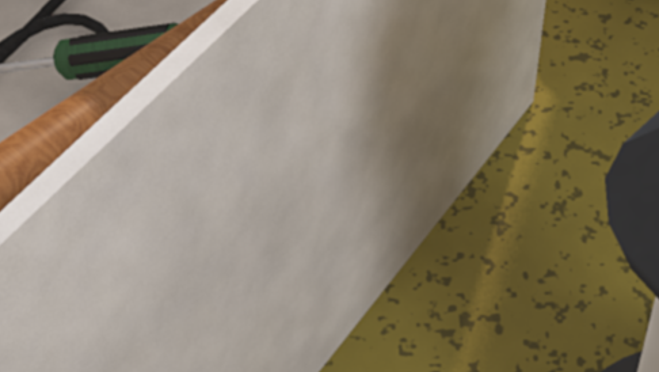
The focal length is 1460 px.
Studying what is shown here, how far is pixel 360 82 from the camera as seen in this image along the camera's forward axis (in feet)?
1.759

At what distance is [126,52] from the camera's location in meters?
0.695

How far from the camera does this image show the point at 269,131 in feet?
1.599

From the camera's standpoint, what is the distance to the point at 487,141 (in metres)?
0.695

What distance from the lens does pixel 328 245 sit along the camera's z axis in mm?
573

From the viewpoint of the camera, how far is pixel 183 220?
18.13 inches

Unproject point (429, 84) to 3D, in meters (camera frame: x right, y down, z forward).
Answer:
(0.041, -0.041, 0.598)

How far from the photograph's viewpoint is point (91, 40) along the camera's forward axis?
27.71 inches

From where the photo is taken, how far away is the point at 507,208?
68.3 centimetres

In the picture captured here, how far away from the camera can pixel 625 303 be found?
643 millimetres
